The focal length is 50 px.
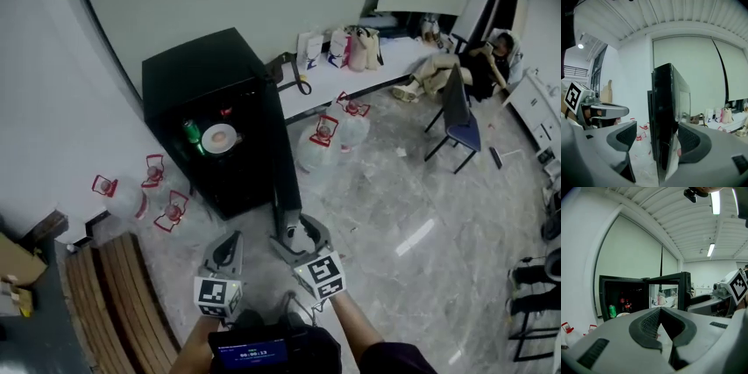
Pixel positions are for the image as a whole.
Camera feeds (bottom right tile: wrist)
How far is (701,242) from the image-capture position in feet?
5.81

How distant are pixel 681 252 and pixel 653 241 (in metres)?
2.33

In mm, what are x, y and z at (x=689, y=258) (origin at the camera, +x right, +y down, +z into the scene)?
(2737, -1789, 3628)

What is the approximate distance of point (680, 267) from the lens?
132.59 inches

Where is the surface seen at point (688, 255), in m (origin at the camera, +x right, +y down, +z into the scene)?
(2.374, -1.806, 3.286)

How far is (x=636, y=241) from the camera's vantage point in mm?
1186

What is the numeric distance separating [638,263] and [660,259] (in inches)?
39.01

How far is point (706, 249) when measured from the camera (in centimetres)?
214.4

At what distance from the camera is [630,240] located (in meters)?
1.07

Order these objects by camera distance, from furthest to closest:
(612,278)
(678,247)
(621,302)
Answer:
(678,247) > (621,302) > (612,278)

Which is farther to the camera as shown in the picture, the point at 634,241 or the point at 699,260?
the point at 699,260

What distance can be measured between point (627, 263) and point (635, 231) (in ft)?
3.02

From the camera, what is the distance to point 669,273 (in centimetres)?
249.4

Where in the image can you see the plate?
(621,314)

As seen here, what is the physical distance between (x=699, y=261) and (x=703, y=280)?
153.0 centimetres

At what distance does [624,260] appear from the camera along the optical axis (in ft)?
3.30

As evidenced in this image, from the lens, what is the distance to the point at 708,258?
2.82m

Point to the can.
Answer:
[612, 310]

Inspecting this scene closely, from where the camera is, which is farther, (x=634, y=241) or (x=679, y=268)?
(x=679, y=268)
